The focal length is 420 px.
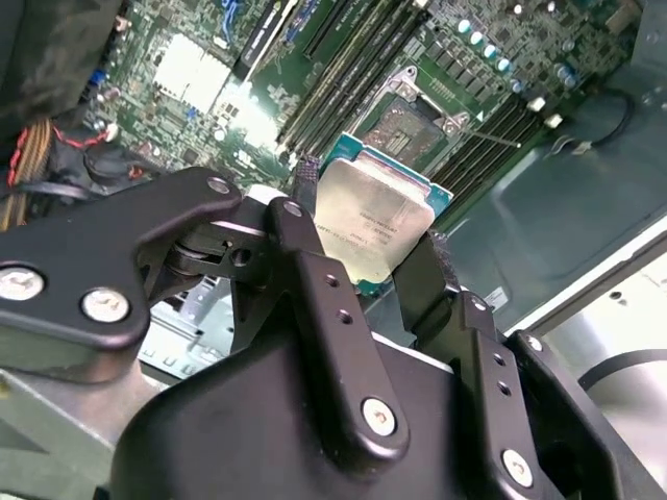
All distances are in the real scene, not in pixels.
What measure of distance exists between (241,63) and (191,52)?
0.079 metres

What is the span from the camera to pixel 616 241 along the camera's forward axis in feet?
0.722

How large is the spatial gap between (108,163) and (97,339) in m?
0.342

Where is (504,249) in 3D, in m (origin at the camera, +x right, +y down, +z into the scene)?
(0.128, 0.001, 0.304)

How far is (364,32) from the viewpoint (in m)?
0.291

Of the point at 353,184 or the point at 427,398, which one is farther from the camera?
the point at 353,184

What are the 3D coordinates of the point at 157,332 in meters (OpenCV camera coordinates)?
(-0.148, 0.072, 0.350)

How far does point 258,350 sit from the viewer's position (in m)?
0.073

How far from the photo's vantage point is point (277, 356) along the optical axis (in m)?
0.073

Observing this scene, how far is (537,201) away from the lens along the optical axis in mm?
305

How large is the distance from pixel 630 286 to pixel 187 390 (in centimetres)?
46.8

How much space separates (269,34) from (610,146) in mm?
229

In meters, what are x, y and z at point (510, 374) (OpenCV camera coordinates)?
(0.039, 0.028, 0.091)

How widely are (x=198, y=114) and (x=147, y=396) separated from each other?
0.303m

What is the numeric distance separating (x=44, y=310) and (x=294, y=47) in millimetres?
288

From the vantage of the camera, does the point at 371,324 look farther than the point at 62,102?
Yes

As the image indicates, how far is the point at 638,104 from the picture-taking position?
10.43 inches

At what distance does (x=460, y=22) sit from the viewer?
0.286m

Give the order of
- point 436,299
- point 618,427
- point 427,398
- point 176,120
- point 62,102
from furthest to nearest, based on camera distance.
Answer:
point 618,427, point 176,120, point 62,102, point 436,299, point 427,398

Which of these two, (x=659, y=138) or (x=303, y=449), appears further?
(x=659, y=138)

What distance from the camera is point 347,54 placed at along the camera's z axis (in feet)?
0.983

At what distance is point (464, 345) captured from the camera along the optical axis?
0.326 ft

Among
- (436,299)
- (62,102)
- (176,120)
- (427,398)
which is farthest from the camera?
(176,120)
